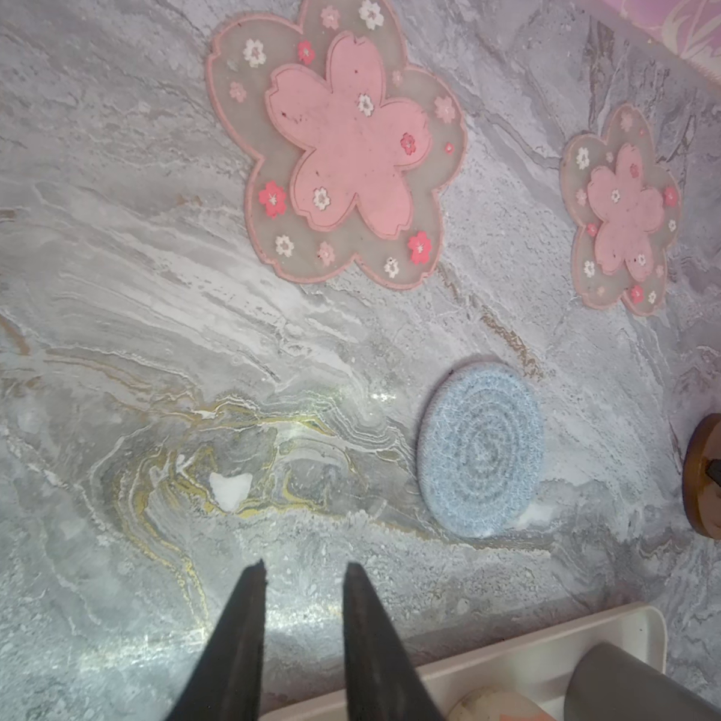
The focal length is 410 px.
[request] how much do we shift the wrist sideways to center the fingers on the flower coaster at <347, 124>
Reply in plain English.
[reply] Roughly 26 millimeters right for the flower coaster at <347, 124>.
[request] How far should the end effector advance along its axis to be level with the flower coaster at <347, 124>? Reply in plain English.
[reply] 182 millimeters along the approach axis.
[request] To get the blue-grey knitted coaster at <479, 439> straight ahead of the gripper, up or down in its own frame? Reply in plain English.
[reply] In the gripper frame, the vertical direction toward the blue-grey knitted coaster at <479, 439> is down.
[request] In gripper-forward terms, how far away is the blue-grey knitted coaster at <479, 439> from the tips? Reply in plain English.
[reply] About 142 millimeters.
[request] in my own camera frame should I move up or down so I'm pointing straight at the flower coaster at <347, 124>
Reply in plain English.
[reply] Up, in its own frame.
